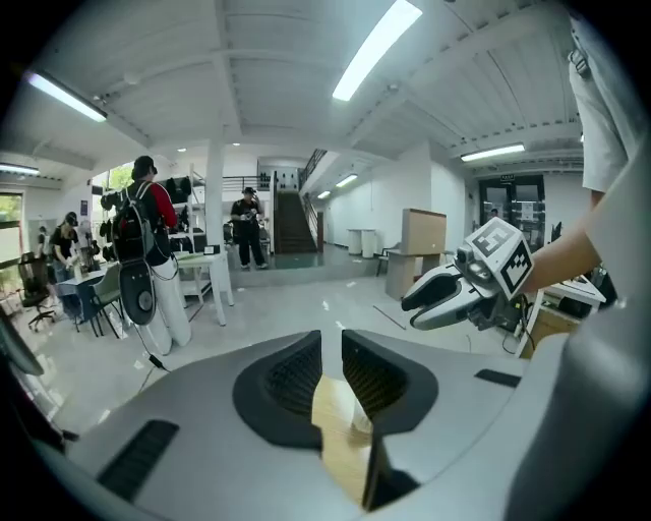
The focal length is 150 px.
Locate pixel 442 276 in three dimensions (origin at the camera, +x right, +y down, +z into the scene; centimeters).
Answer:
(18.7, 3.1, 21.4)

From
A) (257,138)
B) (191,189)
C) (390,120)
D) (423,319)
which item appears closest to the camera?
(423,319)

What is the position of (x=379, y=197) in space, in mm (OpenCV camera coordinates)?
(1387, -1588, 3806)

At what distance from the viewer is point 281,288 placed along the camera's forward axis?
267.4cm

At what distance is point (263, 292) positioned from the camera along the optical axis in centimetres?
245.8

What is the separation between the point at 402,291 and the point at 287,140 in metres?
3.233

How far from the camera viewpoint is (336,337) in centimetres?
145.8

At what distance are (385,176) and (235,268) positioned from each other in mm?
4113

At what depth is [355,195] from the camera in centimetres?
483.1

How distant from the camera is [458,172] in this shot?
2.640m

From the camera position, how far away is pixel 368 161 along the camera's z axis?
11.868 feet

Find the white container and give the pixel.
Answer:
(357, 419)

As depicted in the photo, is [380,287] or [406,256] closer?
[406,256]

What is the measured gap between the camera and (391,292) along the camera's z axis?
2319mm

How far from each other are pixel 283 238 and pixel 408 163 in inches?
165.37

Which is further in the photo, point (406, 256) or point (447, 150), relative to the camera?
point (447, 150)

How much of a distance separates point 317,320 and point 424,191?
300.5 cm

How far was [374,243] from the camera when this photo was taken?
4.027m
